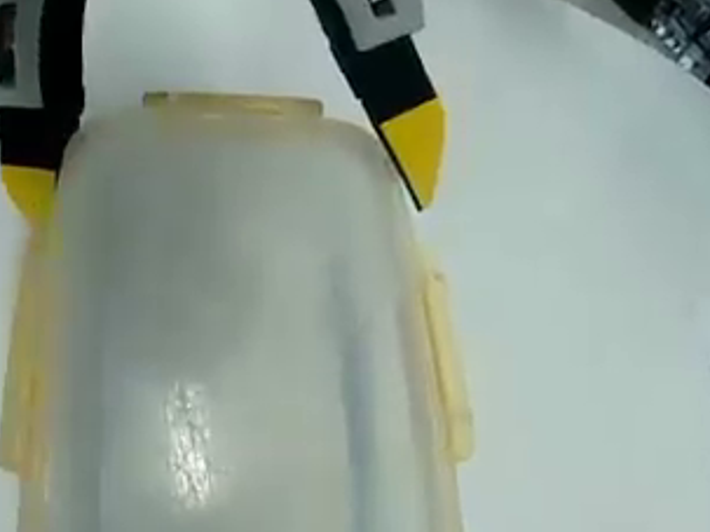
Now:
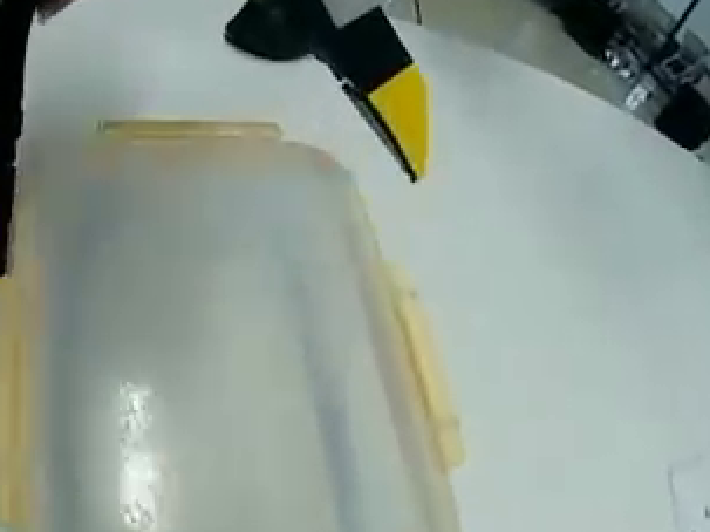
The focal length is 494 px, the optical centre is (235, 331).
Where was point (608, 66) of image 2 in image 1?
[654, 34]
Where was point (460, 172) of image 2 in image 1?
[491, 55]
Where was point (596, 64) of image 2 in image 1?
[641, 30]
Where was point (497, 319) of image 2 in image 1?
[525, 146]
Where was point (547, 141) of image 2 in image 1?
[567, 49]
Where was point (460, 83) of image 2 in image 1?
[492, 0]
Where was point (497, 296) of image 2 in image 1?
[524, 133]
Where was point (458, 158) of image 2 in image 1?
[489, 46]
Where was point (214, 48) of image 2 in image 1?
out of view
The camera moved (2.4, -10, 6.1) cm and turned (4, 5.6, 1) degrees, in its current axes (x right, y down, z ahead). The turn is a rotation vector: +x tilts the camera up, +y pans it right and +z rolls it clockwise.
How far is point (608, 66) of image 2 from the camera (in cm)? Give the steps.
Match in image 1: (654, 34)
Lens distortion: too large to triangulate
Estimated depth ~ 248.7 cm
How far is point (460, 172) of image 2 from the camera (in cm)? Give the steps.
Match in image 1: (491, 55)
Lens distortion: too large to triangulate
Estimated depth ~ 29.1 cm
